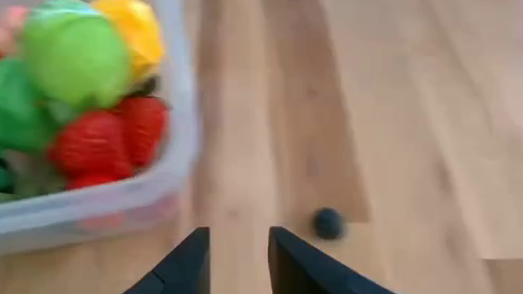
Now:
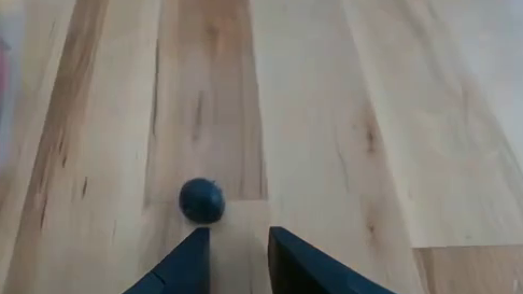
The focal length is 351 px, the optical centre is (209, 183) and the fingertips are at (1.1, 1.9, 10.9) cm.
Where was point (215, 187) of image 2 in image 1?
[338, 214]
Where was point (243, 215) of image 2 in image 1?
[355, 234]
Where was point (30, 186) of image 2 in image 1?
[191, 213]
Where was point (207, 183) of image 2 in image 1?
[332, 211]
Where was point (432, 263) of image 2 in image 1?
[498, 271]
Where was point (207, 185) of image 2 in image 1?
[332, 213]
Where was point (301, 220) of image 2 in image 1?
[397, 237]
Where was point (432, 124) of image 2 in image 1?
[492, 166]
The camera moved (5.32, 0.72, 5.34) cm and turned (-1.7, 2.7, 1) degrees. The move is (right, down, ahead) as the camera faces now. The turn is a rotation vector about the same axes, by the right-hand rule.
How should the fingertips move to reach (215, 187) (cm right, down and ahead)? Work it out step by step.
Same point in image 1: (338, 214)
Lens distortion: small
With the camera's turn undone = (338, 214) rotated by (1.7, -2.7, -1) degrees = (320, 201)
Disparity in x = 320 − 215 = 105 px
Pixels from centre = 320 − 209 = 111 px
Depth = (focal length × move right − pixels from centre × move ahead) ÷ disparity = (351 × 5.32 − 111 × 5.34) ÷ 105 = (1867.32 − 592.74) ÷ 105 = 1274.58 ÷ 105 = 12.1 cm
Right of the camera = (x − centre x) × depth ÷ focal length = (215 − 209) × 12.1 ÷ 351 = 0.2 cm
Down from the camera = (y − centre y) × depth ÷ focal length = (187 − 183) × 12.1 ÷ 351 = 0.1 cm
From the fingertips = (right, down, depth) − fingertips = (0.2, 0.1, 12.1) − (1.1, 1.9, 10.9) = (-0.9, -1.8, 1.2) cm
Between the fingers? no
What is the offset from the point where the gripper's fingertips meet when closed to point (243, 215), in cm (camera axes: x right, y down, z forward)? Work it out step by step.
Same point in image 1: (355, 234)
Lens distortion: small
With the camera's turn undone = (355, 234) rotated by (1.7, -2.7, -1) degrees = (336, 220)
Disparity in x = 336 − 243 = 93 px
Pixels from centre = 336 − 209 = 127 px
Depth = (focal length × move right − pixels from centre × move ahead) ÷ disparity = (351 × 5.32 − 127 × 5.34) ÷ 93 = (1867.32 − 678.18) ÷ 93 = 1189.14 ÷ 93 = 12.8 cm
Right of the camera = (x − centre x) × depth ÷ focal length = (243 − 209) × 12.8 ÷ 351 = 1.2 cm
Down from the camera = (y − centre y) × depth ÷ focal length = (215 − 183) × 12.8 ÷ 351 = 1.2 cm
From the fingertips = (right, down, depth) − fingertips = (1.2, 1.2, 12.8) − (1.1, 1.9, 10.9) = (0.1, -0.7, 1.9) cm
Between the fingers? no
